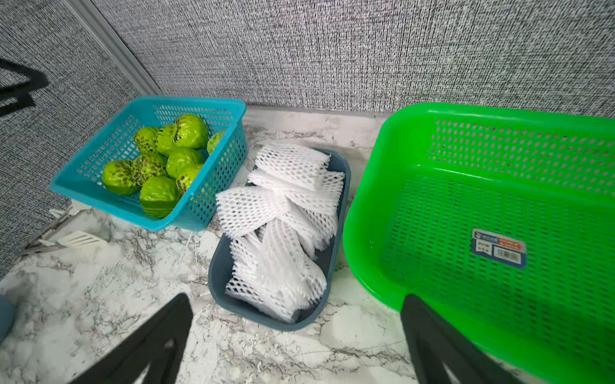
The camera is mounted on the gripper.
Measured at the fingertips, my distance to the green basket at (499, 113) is 343 mm.
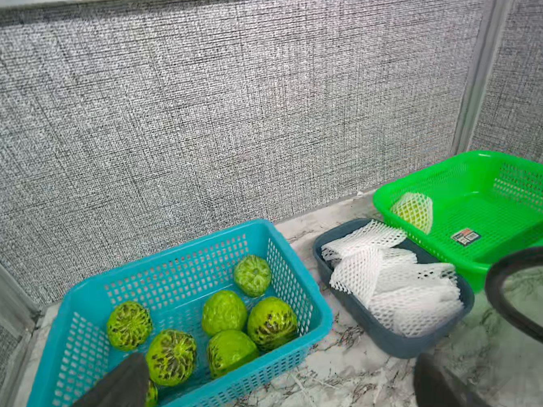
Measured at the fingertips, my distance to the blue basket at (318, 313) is 271 mm.
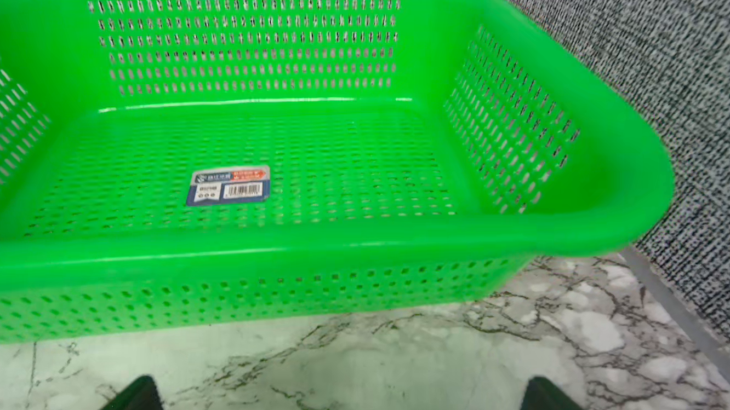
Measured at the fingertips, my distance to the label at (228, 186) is 194 mm.
